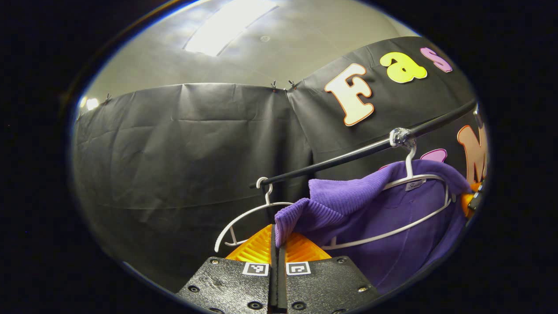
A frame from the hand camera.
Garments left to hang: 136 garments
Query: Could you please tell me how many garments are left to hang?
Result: 136 garments
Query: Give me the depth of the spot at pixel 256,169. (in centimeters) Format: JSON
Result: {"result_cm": 53.9}
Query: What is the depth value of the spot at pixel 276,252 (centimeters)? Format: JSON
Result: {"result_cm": 8.2}
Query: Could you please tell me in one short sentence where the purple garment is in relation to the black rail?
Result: The purple garment is hanging below the black rail.
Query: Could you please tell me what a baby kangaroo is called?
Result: A joey
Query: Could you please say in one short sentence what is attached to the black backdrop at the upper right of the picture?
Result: Colourful cut-out letters are attached to the backdrop there.
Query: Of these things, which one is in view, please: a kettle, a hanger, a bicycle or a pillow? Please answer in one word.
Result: Hanger
